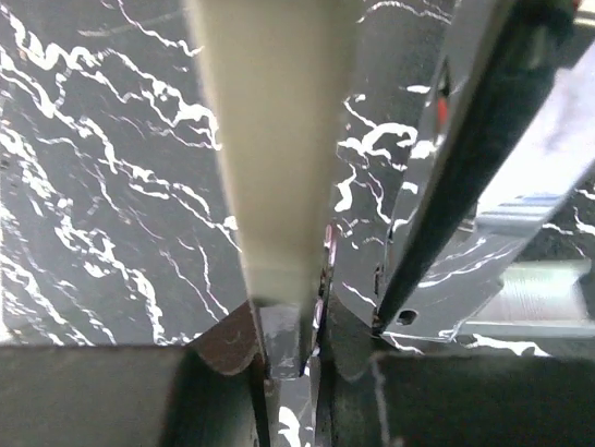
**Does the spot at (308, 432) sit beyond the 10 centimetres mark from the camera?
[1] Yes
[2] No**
1

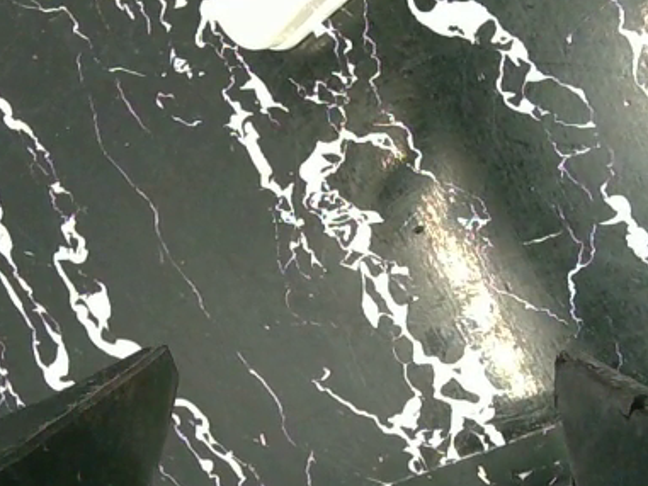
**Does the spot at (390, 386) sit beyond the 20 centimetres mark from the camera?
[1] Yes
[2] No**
1

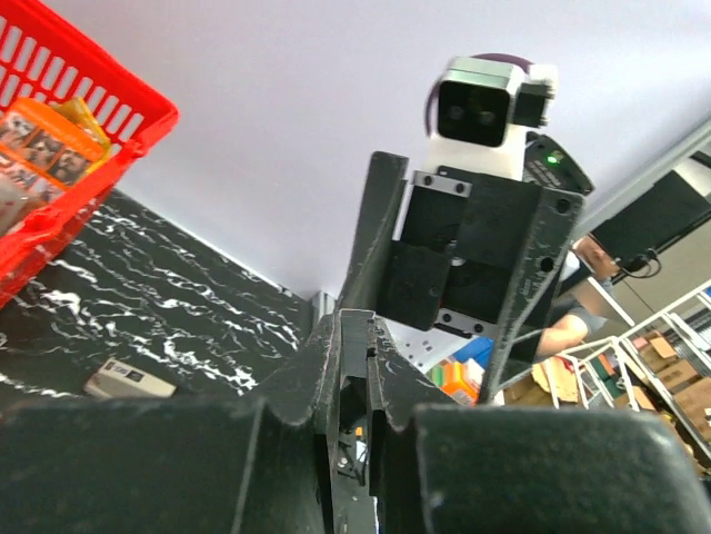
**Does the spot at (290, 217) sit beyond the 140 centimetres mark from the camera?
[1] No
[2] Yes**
1

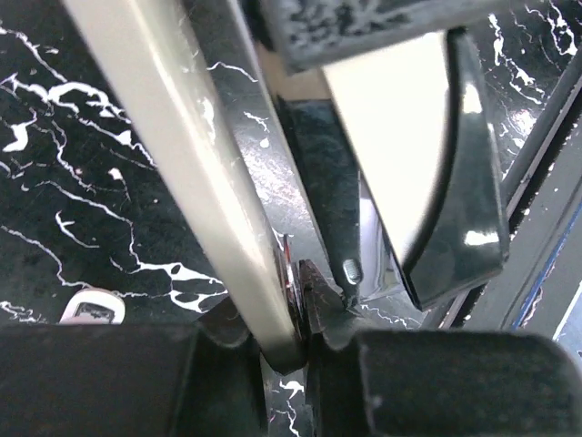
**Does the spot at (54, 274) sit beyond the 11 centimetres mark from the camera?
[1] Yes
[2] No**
1

